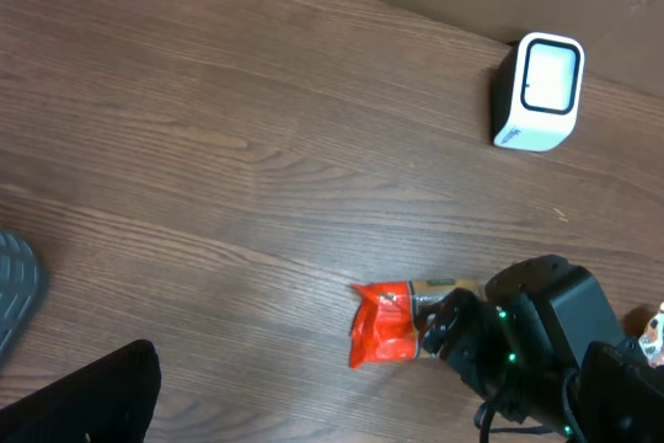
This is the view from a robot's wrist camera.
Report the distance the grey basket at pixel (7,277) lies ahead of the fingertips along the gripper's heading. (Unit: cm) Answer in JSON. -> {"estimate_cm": 20.5}
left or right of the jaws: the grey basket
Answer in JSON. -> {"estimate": "left"}
